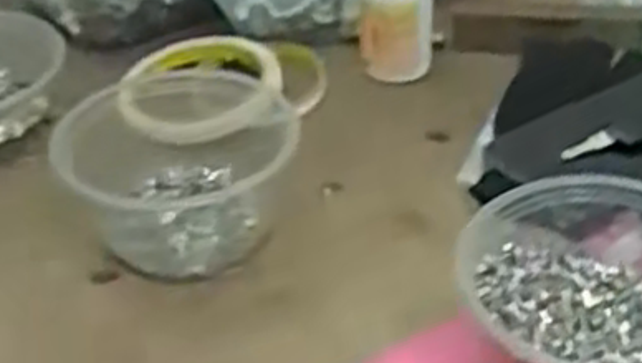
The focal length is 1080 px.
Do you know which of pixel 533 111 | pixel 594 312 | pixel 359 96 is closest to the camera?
pixel 594 312

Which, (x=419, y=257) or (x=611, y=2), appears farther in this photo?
(x=611, y=2)

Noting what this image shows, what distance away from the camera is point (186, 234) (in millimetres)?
526

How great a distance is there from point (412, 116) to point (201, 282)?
0.597 ft

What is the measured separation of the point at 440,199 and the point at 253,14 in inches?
7.41

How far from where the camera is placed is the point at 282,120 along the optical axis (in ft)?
1.999

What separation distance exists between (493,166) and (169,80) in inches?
7.06

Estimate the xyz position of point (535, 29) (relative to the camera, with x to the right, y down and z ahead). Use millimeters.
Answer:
(133, -95, 666)

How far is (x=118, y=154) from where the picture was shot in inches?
23.48

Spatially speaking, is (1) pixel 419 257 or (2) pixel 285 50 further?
(2) pixel 285 50

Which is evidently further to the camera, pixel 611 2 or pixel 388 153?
pixel 611 2

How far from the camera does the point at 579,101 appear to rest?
23.64 inches

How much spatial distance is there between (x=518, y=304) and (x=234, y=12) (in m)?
0.329

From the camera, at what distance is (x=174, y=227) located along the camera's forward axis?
0.529 m

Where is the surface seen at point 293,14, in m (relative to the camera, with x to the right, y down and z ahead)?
(-0.017, -0.106, 0.687)

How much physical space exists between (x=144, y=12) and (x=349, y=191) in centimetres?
19.8

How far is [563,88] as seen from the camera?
2.027 feet

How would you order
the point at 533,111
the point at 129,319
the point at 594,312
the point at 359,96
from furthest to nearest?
the point at 359,96 → the point at 533,111 → the point at 129,319 → the point at 594,312

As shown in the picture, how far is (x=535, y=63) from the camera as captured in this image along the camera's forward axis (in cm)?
64.9

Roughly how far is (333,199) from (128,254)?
0.115 metres

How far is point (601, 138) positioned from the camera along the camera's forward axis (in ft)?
1.858

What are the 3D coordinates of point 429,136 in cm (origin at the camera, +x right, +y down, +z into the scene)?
(6.2, -2.6, 61.8)

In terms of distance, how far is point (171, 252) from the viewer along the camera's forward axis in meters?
0.522
